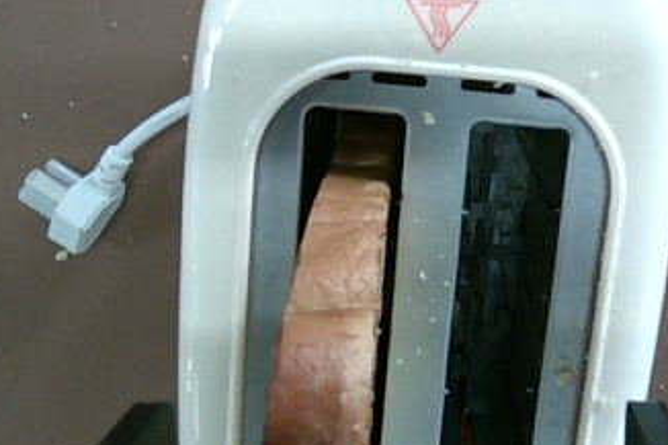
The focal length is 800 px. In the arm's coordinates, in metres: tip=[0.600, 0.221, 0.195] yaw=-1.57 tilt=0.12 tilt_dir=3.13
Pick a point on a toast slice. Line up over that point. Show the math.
Toast slice: at (326, 380)
Spot straight below the gripper: (412, 322)
Offset right in the image ≈ -0.011 m
Offset up in the image ≈ 0.022 m, after correcting for the viewing angle (in raw pixels, the point is below the landing spot)
Image right, in the arm's axes = (cos(yaw), sin(yaw)) = (cos(-1.57), sin(-1.57)) = (0.001, -1.000)
Image up, in the arm's axes = (-sin(yaw), cos(yaw)) = (1.000, 0.001)
Move = offset right × image right + offset up × image up = -0.011 × (0.001, -1.000) + 0.022 × (1.000, 0.001) = (0.022, 0.011) m
Target = tip + move = (0.600, 0.221) + (0.022, 0.011) = (0.622, 0.232) m
Length of the move = √(0.022² + 0.011²) = 0.025 m
Lined up before moving (within 0.02 m)? 0.025 ≥ 0.02, so no
